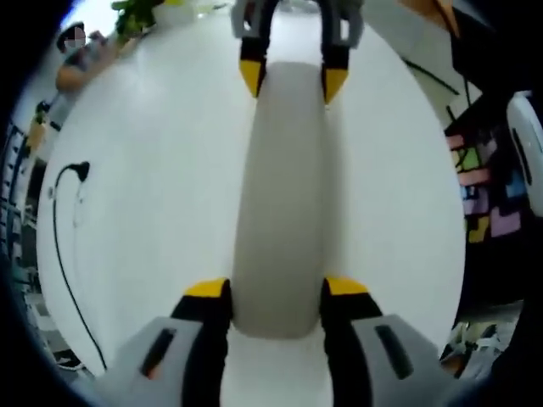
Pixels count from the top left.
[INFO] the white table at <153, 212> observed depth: 14.7 centimetres.
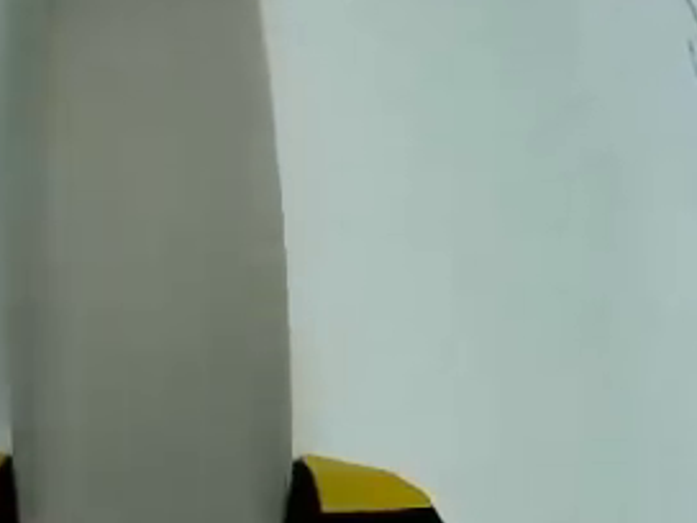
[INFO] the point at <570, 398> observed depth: 17.6 centimetres.
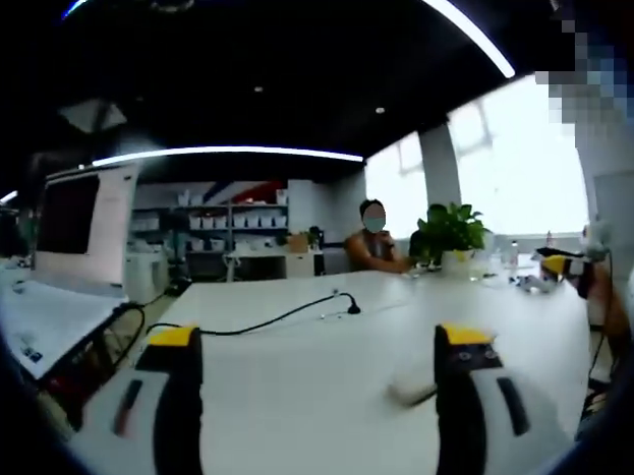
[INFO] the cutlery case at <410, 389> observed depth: 21.4 centimetres.
